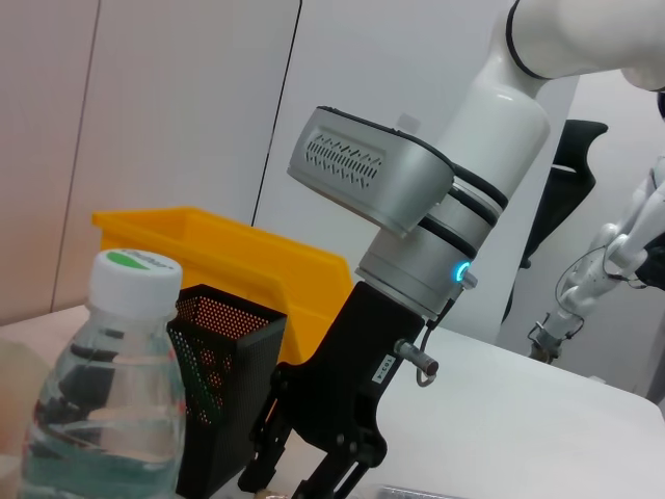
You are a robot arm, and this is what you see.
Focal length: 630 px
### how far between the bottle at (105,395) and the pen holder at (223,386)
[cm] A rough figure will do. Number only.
15

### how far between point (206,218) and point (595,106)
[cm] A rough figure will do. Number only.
211

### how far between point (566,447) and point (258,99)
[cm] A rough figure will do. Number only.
58

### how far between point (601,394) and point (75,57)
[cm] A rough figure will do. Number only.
68

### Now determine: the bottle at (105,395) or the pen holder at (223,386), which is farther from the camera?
pen holder

